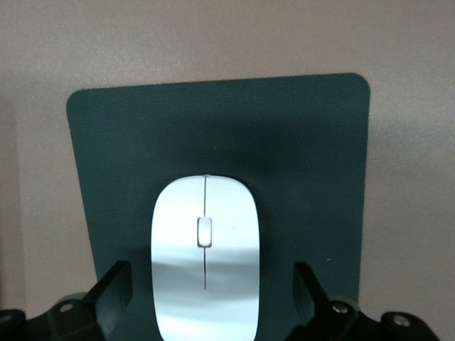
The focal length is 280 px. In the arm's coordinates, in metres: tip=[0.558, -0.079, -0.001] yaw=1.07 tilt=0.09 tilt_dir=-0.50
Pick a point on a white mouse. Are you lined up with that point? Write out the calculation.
White mouse: at (205, 256)
Going straight down, the gripper lands at: (212, 277)
Offset right in the picture ~ -0.002 m
Offset up in the picture ~ 0.021 m
Picture right, in the arm's axes = (cos(yaw), sin(yaw)) = (cos(1.07), sin(1.07)) = (0.480, 0.877)
Picture up, in the arm's axes = (-sin(yaw), cos(yaw)) = (-0.877, 0.480)
Move = offset right * picture right + offset up * picture up = -0.002 * (0.480, 0.877) + 0.021 * (-0.877, 0.480) = (-0.019, 0.008) m
Goal = tip + move = (0.558, -0.079) + (-0.019, 0.008) = (0.539, -0.071) m
Distance to move = sqrt((-0.019)**2 + 0.008**2) = 0.021 m
Lined up (within 0.02 m)? 0.021 >= 0.02, so no
